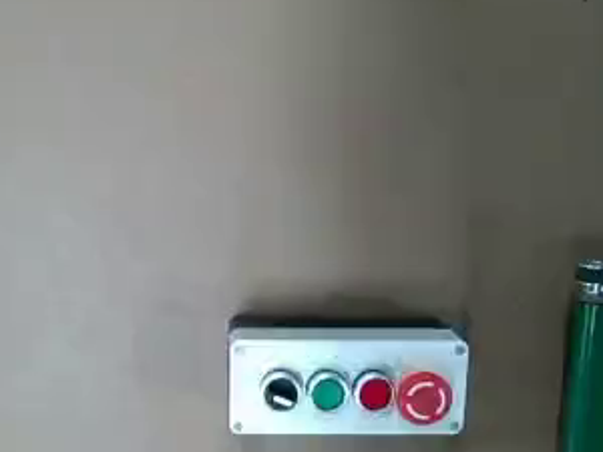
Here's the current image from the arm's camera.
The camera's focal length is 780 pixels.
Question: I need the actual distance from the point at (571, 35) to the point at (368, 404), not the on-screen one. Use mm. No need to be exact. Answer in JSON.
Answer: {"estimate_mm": 312}

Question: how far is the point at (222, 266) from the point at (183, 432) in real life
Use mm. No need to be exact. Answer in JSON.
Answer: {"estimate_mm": 143}

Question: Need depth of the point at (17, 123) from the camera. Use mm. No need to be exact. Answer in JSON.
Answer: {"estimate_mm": 576}

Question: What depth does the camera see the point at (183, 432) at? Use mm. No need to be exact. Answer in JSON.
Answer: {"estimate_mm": 624}

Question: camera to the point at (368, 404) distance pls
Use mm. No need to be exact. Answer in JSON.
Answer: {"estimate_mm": 552}

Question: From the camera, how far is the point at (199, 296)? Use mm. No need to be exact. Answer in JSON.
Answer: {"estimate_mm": 610}

